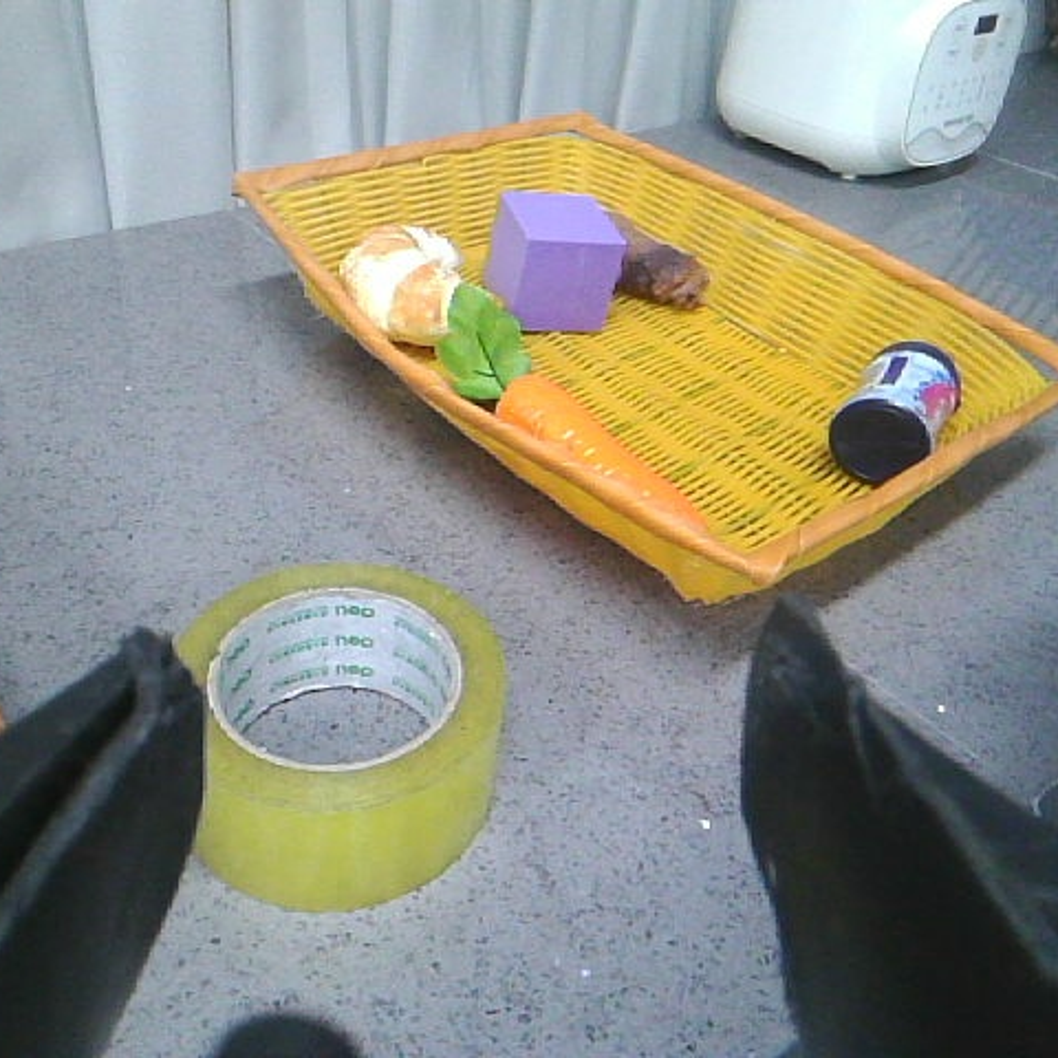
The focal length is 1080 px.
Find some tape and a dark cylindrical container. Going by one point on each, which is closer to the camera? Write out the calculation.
Tape: pixel (347, 836), depth ≈ 31.9 cm
Dark cylindrical container: pixel (884, 428), depth ≈ 51.4 cm
Comparison: 31.9 < 51.4
Closer to the camera: tape
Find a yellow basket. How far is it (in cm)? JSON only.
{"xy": [724, 391], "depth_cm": 60.6}
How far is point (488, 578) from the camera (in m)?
0.469
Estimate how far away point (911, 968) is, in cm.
8.2
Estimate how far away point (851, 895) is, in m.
0.090
